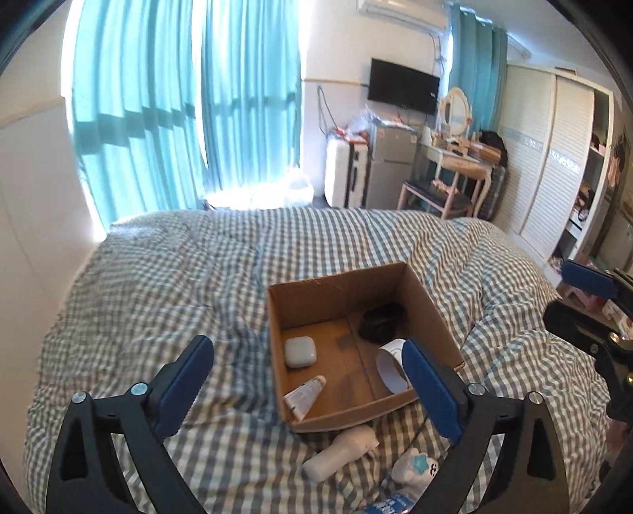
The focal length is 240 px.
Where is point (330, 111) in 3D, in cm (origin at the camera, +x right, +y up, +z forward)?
(20.0, 141.0, 180.3)

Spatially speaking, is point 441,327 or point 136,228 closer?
point 441,327

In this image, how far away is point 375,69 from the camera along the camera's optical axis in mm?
1473

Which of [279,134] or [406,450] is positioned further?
[279,134]

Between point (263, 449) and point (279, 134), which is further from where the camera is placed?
point (279, 134)

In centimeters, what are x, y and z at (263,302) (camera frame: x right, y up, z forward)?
(-7.8, -5.5, 42.7)

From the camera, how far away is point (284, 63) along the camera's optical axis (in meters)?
1.53

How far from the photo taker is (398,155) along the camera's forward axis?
1.75m

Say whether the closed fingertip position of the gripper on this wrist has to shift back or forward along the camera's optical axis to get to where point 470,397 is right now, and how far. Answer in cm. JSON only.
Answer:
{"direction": "back", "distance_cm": 6.9}

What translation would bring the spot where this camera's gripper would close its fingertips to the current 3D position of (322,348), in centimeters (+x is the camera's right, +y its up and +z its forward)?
(2.4, -8.6, 23.8)

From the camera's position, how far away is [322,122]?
187.0cm

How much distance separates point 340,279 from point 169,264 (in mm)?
341

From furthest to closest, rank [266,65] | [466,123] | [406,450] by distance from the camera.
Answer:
[466,123]
[266,65]
[406,450]

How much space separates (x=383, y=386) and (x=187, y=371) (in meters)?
0.31

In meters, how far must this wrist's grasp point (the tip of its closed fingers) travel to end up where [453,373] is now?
0.08

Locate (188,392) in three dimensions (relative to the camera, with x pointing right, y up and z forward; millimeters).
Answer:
(-47, -48, 79)

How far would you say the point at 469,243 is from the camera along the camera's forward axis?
59.7 centimetres

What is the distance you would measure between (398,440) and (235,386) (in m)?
0.23

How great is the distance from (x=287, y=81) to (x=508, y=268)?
2173 mm

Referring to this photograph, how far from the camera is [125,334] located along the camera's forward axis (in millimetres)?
294

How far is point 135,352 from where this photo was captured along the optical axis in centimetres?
26.5

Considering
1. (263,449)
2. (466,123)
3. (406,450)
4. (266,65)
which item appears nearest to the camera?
(263,449)

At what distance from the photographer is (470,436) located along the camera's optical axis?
45 mm

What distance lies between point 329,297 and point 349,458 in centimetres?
22.9

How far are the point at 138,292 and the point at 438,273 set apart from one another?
1.930 feet

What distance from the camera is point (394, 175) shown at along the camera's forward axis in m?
1.84

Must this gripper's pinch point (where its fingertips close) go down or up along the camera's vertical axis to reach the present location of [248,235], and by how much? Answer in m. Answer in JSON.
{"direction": "up", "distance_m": 0.122}
